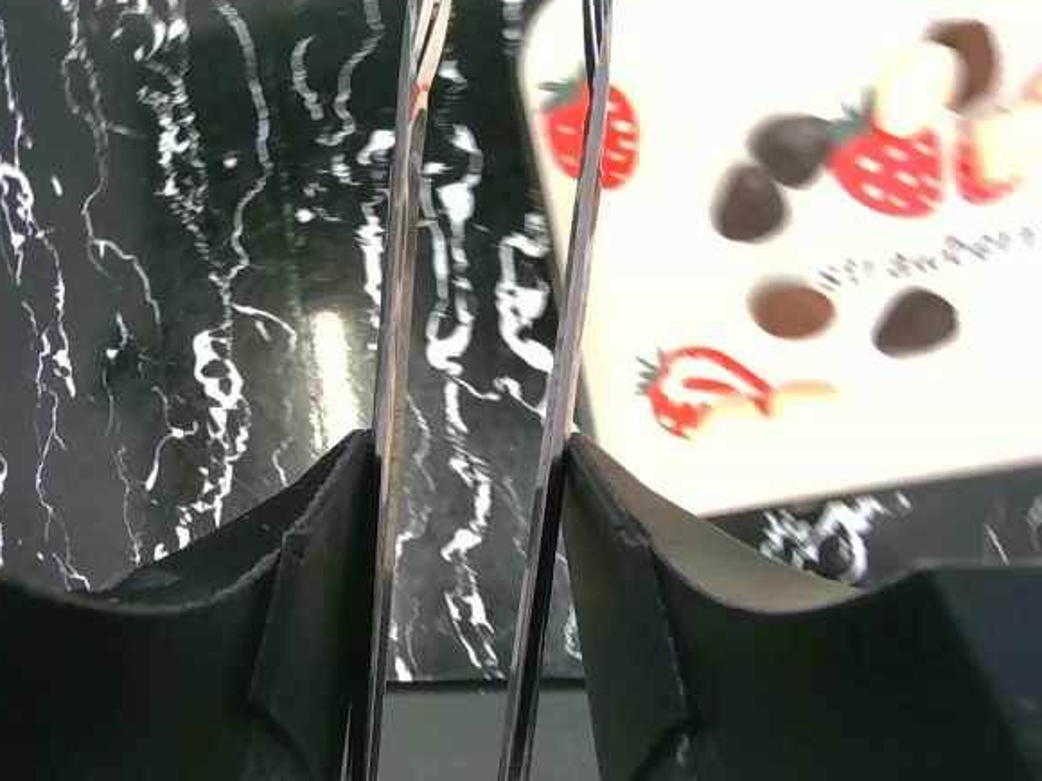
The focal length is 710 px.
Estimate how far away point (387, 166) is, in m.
0.356
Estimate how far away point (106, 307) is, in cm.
38.7
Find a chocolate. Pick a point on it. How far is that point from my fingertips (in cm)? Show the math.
Where the fingertips would meet: at (465, 449), depth ~ 14.9 cm
Chocolate: at (751, 201), depth ~ 32.9 cm
Ahead = object depth - fingertip depth = 32.9 - 14.9 = 18.0 cm
Right of the fingertips ~ 13.2 cm
Down from the fingertips ~ -9.3 cm
Total distance = sqrt(ahead**2 + right**2 + down**2) = sqrt(18.0**2 + 13.2**2 + (-9.3)**2) = 24.2 cm
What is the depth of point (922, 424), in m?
0.328
